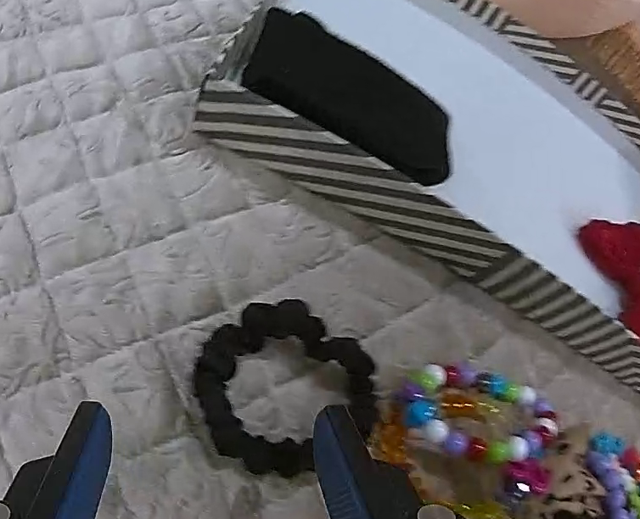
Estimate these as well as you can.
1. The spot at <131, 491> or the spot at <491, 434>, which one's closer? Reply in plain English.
The spot at <491, 434> and the spot at <131, 491> differ in depth, and the closer of them is the spot at <131, 491>.
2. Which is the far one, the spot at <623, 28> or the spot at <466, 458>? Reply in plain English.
From the camera's viewpoint, the farther of the spot at <623, 28> and the spot at <466, 458> is the spot at <623, 28>.
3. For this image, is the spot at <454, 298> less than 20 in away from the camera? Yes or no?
yes
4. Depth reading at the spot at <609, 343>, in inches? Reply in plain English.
The z-distance from the camera to the spot at <609, 343> is 9.6 in.
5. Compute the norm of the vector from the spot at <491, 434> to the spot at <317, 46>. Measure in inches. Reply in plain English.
As the crow flies, the spot at <491, 434> to the spot at <317, 46> is 7.3 in.
